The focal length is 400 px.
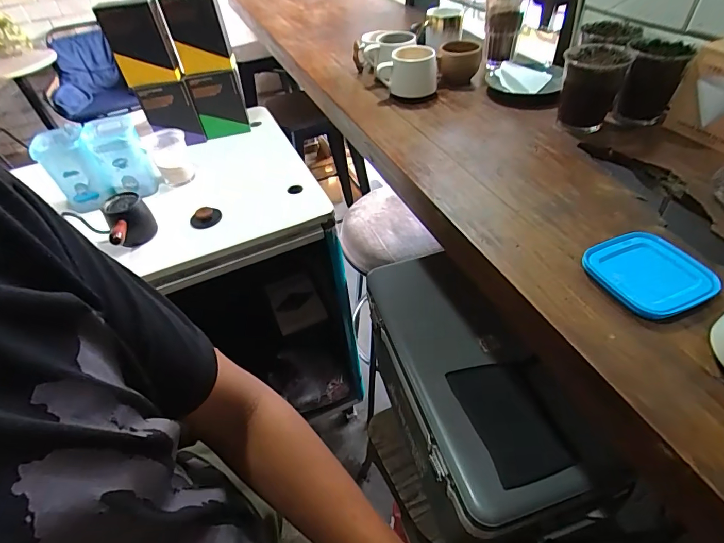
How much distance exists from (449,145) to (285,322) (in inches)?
33.33

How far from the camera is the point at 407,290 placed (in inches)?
30.90

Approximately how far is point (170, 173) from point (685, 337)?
3.119ft

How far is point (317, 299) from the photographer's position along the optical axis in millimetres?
1390

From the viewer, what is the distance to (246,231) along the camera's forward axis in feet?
3.418

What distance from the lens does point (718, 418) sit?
31.0 centimetres

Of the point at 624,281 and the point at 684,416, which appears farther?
the point at 624,281

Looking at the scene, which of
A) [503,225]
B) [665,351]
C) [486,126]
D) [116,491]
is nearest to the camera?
[116,491]

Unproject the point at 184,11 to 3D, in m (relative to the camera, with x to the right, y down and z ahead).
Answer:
(-0.386, -0.566, 0.877)

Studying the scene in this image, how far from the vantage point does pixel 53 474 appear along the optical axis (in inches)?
6.26

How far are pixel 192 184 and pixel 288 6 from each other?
0.867 meters

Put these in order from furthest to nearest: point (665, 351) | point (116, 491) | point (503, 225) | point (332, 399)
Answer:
point (332, 399) > point (503, 225) > point (665, 351) > point (116, 491)

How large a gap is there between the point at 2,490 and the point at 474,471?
0.542m

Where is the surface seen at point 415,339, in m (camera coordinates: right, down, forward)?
(0.094, 0.121, 0.712)

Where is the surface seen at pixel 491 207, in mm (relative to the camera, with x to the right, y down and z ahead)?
(165, -81, 512)

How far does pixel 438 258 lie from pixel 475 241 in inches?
13.74

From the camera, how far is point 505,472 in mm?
558

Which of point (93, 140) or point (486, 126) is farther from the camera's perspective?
point (93, 140)

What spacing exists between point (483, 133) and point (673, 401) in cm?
47.3

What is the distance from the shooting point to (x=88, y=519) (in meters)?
0.170

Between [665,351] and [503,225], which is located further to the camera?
[503,225]

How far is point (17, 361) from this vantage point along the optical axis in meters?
0.162

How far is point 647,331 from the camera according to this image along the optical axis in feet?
1.218
